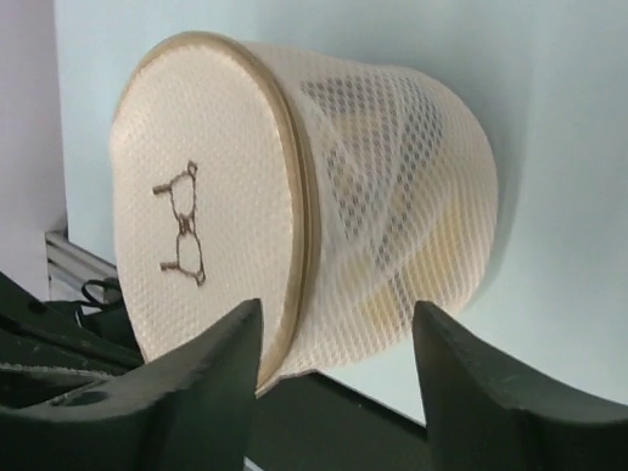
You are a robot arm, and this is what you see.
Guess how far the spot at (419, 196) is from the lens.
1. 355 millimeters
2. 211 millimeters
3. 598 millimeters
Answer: 2
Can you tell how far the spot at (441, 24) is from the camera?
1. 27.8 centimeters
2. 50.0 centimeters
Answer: 1
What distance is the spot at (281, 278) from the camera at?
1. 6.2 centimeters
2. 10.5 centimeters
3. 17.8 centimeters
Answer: 3
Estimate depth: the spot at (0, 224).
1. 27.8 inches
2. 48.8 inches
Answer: 1
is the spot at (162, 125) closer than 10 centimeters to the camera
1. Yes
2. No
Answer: 2
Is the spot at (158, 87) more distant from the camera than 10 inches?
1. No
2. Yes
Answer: 1
